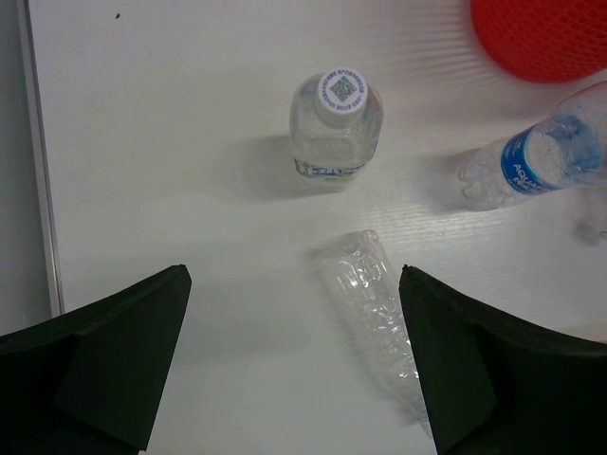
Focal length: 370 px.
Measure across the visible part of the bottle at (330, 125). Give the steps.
True span ~ 6.1 cm
Edges: (290, 117), (378, 136)
Span in pixels = sqrt((378 - 290)**2 + (136 - 117)**2) = 90 px
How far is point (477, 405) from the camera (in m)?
0.08
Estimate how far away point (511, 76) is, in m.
0.40
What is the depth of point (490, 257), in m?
0.40
